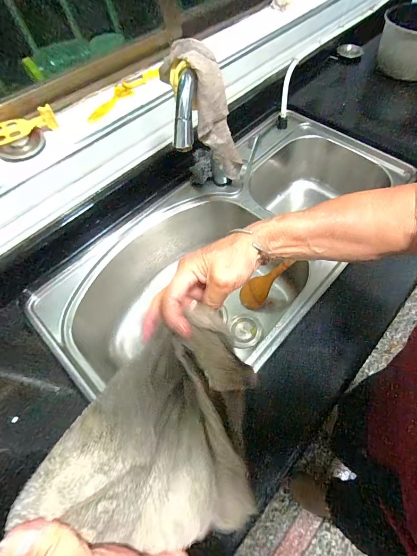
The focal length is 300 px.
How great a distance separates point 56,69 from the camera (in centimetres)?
64.0

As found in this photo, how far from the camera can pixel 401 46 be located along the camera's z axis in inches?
28.05

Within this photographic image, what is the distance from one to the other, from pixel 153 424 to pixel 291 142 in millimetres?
777

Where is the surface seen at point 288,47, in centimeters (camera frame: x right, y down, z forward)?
(22.9, -64.8, 77.2)

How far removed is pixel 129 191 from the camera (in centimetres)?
70.0

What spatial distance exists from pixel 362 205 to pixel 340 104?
87.9 centimetres

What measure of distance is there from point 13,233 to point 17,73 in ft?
1.080

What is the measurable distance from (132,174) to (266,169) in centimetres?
41.8

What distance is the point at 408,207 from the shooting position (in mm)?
306

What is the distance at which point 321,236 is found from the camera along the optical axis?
0.334m

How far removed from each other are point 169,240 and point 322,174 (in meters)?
0.519

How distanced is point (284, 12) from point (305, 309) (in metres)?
0.830

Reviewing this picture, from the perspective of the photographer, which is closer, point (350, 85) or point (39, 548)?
point (39, 548)

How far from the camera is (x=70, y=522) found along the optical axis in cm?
24.0

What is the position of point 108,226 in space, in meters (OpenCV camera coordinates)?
(-0.211, -0.123, 0.694)

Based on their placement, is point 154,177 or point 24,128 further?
point 154,177

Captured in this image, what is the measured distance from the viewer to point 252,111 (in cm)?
78.2

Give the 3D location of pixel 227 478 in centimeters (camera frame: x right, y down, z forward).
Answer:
(2.0, 16.8, 27.5)

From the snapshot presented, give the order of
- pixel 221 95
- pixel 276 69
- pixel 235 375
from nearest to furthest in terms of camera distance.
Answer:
pixel 235 375, pixel 221 95, pixel 276 69

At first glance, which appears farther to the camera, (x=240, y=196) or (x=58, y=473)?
(x=240, y=196)

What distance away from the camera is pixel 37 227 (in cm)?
64.3

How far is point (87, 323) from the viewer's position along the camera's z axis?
641 millimetres

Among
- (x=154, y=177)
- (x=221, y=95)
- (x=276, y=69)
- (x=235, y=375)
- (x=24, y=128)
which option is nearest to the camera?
(x=235, y=375)
